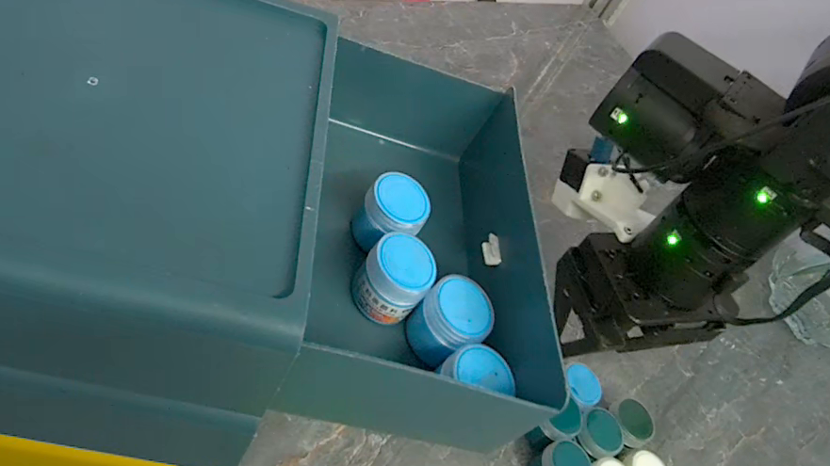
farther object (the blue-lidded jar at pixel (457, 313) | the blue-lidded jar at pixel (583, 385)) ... the blue-lidded jar at pixel (583, 385)
